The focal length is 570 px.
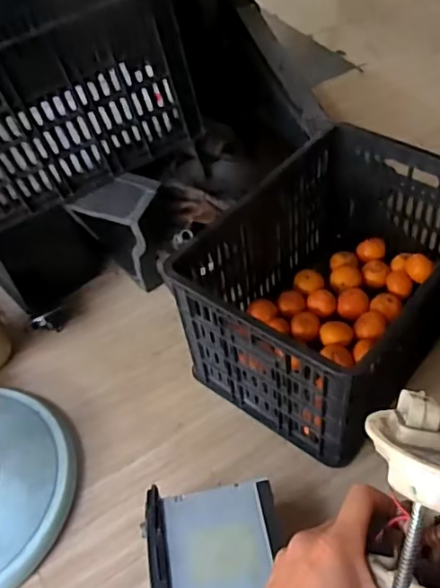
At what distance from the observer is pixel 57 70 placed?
887 mm

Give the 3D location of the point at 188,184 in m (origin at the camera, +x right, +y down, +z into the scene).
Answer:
(-0.053, -0.196, 1.049)

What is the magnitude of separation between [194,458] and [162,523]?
7.20 inches

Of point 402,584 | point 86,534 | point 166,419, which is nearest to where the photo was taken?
point 402,584

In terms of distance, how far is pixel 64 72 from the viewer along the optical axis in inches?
35.10

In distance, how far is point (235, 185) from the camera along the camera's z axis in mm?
1103

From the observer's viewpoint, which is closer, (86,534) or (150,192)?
(86,534)

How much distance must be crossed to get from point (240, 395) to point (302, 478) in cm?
17.5

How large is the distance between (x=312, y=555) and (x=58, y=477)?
656 millimetres

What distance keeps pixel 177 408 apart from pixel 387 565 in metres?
0.680

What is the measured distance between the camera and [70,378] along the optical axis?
107.0 cm

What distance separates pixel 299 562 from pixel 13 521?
643 millimetres

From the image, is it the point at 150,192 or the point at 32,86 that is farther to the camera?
the point at 150,192

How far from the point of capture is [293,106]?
1.376 meters

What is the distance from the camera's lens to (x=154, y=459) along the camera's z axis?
0.923 meters

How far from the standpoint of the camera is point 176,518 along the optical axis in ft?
2.467

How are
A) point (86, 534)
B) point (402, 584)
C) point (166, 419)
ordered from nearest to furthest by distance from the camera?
1. point (402, 584)
2. point (86, 534)
3. point (166, 419)

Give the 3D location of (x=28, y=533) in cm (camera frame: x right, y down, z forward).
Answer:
(-27.6, 35.1, 83.9)

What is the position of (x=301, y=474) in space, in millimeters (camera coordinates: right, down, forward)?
(131, 286, 878)

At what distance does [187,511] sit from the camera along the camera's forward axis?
2.490ft

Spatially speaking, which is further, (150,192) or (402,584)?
(150,192)

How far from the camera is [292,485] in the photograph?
2.833ft

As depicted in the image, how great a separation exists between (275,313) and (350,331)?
0.141 metres
